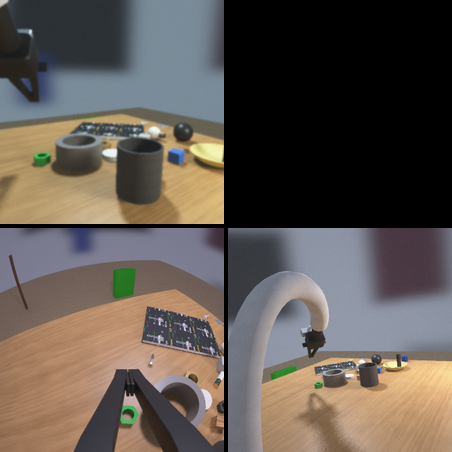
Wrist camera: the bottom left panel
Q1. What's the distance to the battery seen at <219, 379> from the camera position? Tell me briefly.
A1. In this image, the depth of the battery seen at <219, 379> is roughly 22.5 cm.

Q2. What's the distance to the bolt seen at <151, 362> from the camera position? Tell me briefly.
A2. In this image, the depth of the bolt seen at <151, 362> is roughly 27.3 cm.

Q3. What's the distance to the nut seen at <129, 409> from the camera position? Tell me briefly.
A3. In this image, the depth of the nut seen at <129, 409> is roughly 20.3 cm.

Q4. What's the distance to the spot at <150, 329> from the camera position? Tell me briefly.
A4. In this image, the depth of the spot at <150, 329> is roughly 34.4 cm.

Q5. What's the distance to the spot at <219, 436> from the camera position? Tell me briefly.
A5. In this image, the depth of the spot at <219, 436> is roughly 14.7 cm.

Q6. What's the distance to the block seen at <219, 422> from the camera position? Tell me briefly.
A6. In this image, the depth of the block seen at <219, 422> is roughly 15.2 cm.

